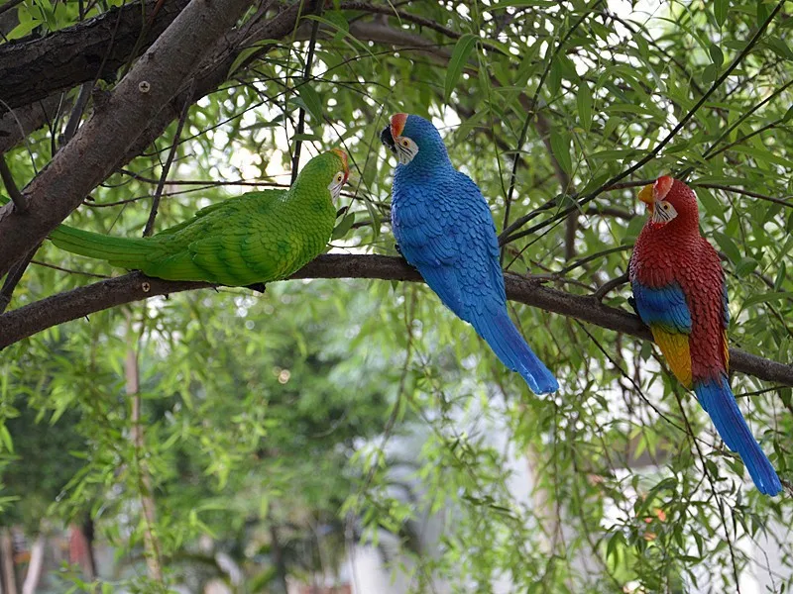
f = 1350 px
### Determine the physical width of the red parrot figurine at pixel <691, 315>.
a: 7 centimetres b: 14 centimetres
a

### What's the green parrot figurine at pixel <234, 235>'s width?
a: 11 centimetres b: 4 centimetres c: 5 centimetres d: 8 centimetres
d

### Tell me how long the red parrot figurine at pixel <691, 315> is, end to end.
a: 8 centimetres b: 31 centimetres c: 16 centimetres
b

